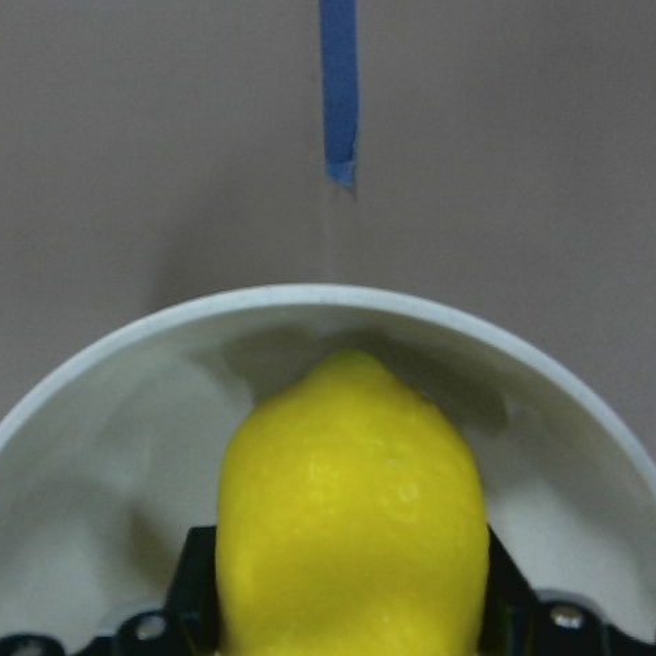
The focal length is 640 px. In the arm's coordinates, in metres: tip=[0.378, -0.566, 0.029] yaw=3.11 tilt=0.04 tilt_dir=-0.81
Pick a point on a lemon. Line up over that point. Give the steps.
Lemon: at (349, 504)
Going straight down, the gripper lands at: (336, 556)
Gap right in the image ≈ 0.002 m
Gap up in the image ≈ 0.023 m
Image right, in the arm's axes = (cos(yaw), sin(yaw)) = (cos(3.11), sin(3.11)) = (-1.000, 0.032)
Image up, in the arm's axes = (-sin(yaw), cos(yaw)) = (-0.032, -1.000)
Move = gap right · image right + gap up · image up = 0.002 · (-1.000, 0.032) + 0.023 · (-0.032, -1.000) = (-0.003, -0.023) m
Target = tip + move = (0.378, -0.566) + (-0.003, -0.023) = (0.375, -0.589) m
Length of the move = √((-0.003)² + (-0.023)²) = 0.023 m
Lined up to begin with (within 0.02 m)? 0.023 ≥ 0.02, so no
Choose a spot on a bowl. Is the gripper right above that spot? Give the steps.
Bowl: at (56, 409)
Going straight down, the gripper lands at: (336, 556)
Gap right in the image ≈ -0.055 m
Gap up in the image ≈ 0.045 m
Image right, in the arm's axes = (cos(yaw), sin(yaw)) = (cos(3.11), sin(3.11)) = (-1.000, 0.032)
Image up, in the arm's axes = (-sin(yaw), cos(yaw)) = (-0.032, -1.000)
Move = gap right · image right + gap up · image up = -0.055 · (-1.000, 0.032) + 0.045 · (-0.032, -1.000) = (0.054, -0.047) m
Target = tip + move = (0.378, -0.566) + (0.054, -0.047) = (0.432, -0.613) m
Length of the move = √(0.054² + (-0.047)²) = 0.072 m
Lined up (within 0.02 m)? 0.072 ≥ 0.02, so no
